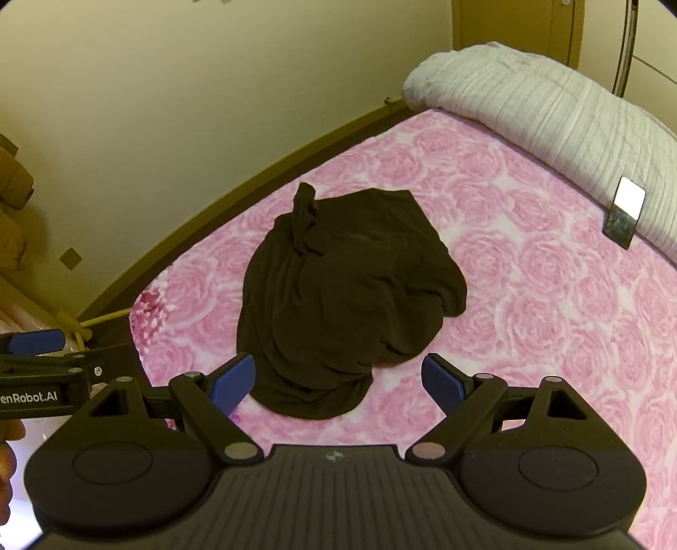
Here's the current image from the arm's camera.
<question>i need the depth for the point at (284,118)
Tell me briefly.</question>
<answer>About 1185 mm.</answer>
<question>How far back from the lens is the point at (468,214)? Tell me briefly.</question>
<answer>507 mm or so.</answer>
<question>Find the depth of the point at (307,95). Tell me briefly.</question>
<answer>Approximately 1164 mm.</answer>
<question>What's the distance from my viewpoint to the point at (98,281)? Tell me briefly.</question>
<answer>1095 mm or so.</answer>
